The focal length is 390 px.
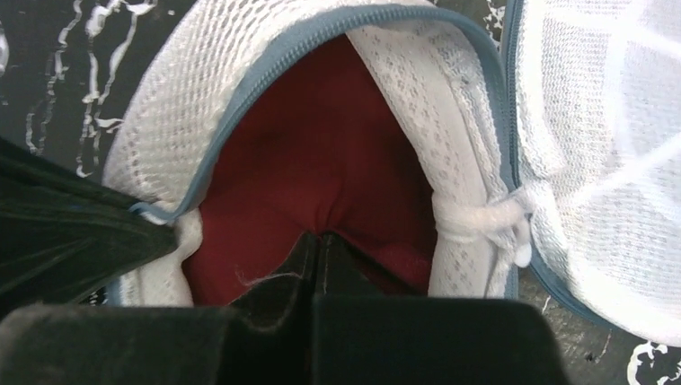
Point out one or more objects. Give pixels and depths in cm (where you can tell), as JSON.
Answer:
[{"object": "red bra", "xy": [318, 155], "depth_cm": 17.3}, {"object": "laundry bag", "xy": [183, 83]}]

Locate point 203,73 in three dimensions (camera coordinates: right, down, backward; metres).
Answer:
(-0.044, -0.038, -0.124)

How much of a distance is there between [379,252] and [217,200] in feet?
0.253

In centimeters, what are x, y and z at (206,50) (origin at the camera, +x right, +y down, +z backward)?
(-4.2, -4.5, -12.3)

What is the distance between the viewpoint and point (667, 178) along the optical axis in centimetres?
16.0

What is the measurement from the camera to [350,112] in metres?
0.167

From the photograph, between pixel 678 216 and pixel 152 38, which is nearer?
pixel 678 216

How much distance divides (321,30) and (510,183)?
0.084m

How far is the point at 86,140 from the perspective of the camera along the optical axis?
0.841 ft

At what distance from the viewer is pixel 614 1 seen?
0.529 feet

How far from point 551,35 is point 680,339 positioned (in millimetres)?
133

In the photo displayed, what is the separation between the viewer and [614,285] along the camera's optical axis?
0.157m

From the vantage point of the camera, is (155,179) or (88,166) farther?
(88,166)

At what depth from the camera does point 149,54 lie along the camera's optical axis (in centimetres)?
23.7

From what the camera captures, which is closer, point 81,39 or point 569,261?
point 569,261

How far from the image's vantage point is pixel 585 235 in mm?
159

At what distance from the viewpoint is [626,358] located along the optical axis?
174mm

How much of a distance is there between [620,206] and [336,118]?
12.4 cm
